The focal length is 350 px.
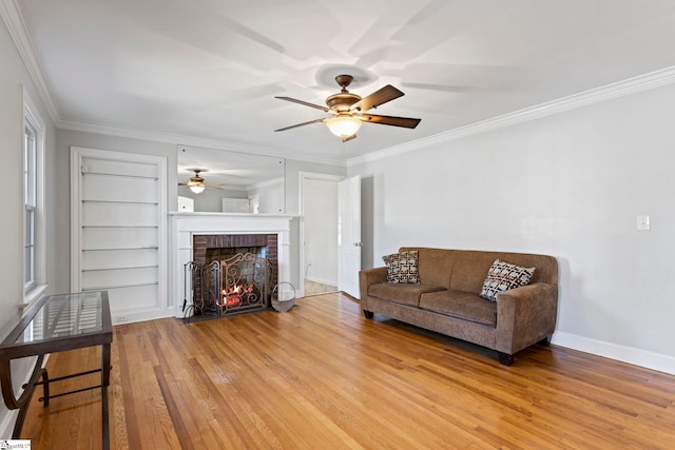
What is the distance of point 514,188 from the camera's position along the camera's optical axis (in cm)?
391

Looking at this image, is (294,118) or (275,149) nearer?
(294,118)

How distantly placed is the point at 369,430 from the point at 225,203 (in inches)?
146

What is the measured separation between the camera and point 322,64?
2.63 meters

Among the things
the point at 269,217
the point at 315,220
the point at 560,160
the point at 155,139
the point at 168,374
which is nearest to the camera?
the point at 168,374

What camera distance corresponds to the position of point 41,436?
2.00m

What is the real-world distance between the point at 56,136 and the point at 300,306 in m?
3.65

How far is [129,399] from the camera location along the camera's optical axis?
2.42 meters

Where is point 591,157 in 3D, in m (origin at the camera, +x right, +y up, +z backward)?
(2.42, 0.64, -3.30)

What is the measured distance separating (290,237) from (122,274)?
2.35m

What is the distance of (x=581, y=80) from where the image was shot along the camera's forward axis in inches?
117

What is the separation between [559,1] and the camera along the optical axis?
1.92m

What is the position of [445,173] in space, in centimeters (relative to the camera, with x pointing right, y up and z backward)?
(145, 69, -465)

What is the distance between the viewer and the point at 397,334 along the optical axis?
12.6ft

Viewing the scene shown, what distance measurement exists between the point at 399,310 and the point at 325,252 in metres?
3.49

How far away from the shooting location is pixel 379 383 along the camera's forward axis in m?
2.68

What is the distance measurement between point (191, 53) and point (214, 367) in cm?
249

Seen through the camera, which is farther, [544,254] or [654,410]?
[544,254]

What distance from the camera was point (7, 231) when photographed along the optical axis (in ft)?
6.70

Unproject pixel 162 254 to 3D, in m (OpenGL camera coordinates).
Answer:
(-2.29, -0.39, -4.54)

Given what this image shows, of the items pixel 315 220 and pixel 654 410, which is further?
pixel 315 220

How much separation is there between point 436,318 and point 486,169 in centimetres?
191

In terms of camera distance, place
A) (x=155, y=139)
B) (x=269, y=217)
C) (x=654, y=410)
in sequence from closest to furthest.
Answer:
(x=654, y=410), (x=155, y=139), (x=269, y=217)
